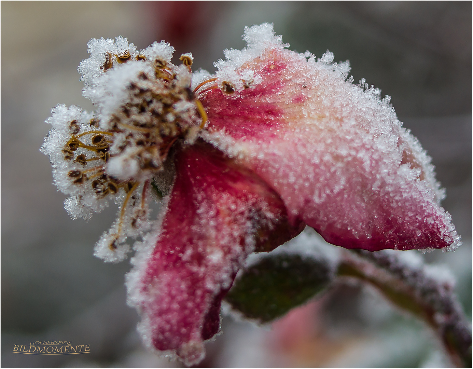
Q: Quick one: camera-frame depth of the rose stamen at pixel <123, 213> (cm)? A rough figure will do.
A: 6 centimetres
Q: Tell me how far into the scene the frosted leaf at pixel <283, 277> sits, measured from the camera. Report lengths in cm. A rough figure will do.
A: 8 centimetres
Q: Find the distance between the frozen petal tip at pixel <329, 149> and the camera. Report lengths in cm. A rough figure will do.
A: 6 centimetres
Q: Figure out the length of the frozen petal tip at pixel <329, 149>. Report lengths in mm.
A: 30 millimetres
